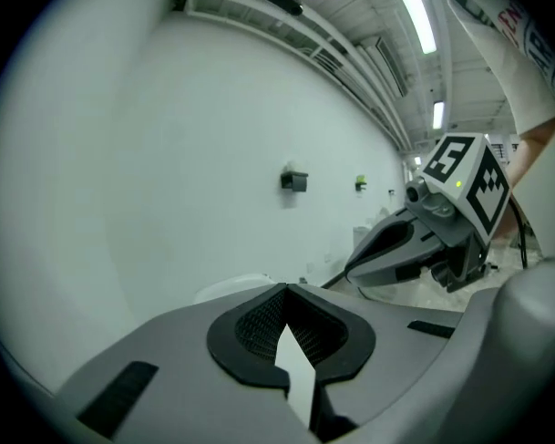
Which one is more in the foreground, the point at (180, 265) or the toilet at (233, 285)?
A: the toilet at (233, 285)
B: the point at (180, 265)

A: the toilet at (233, 285)

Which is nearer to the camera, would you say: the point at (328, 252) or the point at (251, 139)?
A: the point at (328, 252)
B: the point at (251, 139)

B: the point at (251, 139)

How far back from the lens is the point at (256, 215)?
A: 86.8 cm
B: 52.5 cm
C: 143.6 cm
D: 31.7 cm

A: 86.8 cm

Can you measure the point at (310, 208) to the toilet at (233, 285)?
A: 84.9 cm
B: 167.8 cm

A: 84.9 cm

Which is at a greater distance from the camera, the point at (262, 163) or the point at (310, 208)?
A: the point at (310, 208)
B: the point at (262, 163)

A: the point at (310, 208)

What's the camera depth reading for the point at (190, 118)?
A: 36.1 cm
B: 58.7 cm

B: 58.7 cm

